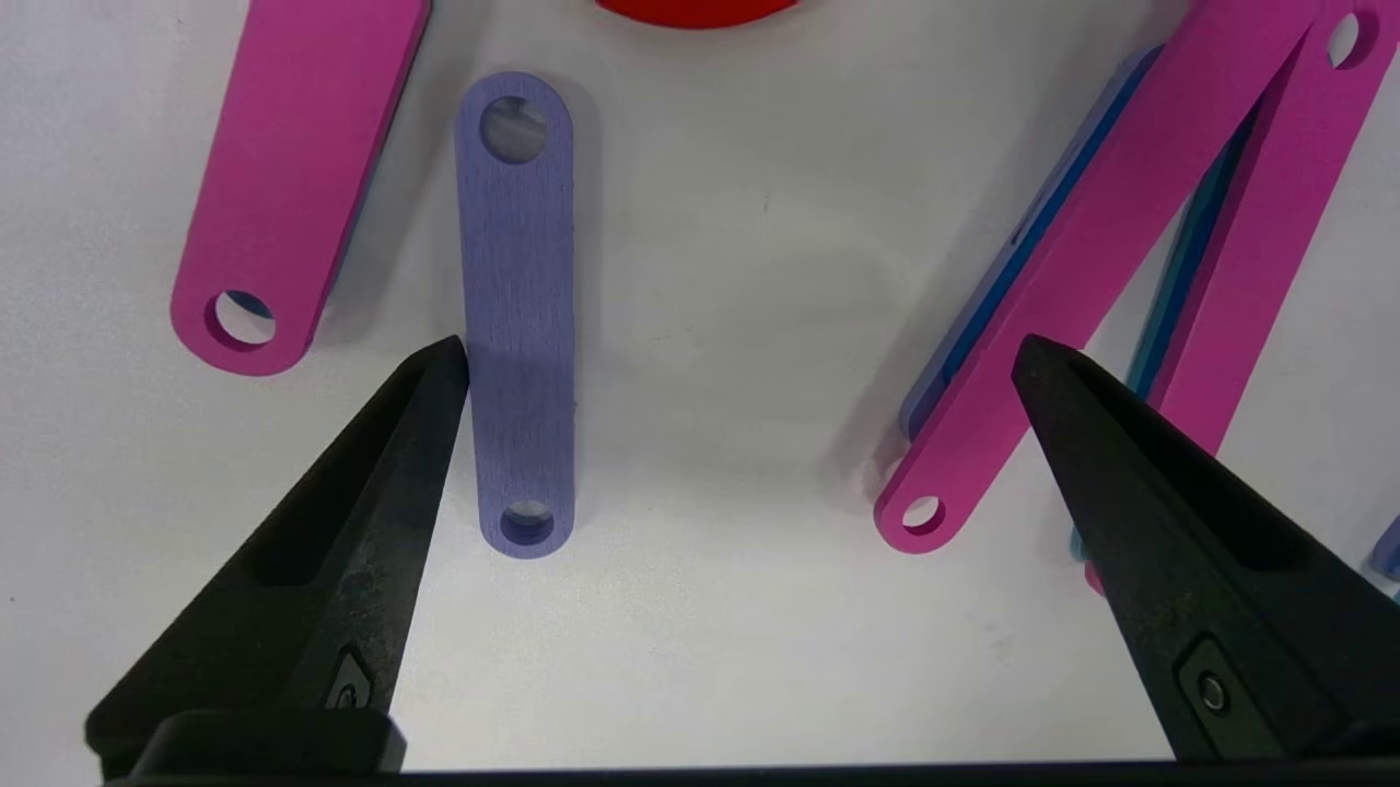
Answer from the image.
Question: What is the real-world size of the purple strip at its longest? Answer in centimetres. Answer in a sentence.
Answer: Measured end to end, the purple strip is approximately 8.6 cm.

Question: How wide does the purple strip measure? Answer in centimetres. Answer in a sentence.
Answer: The purple strip is approximately 1.8 cm in width.

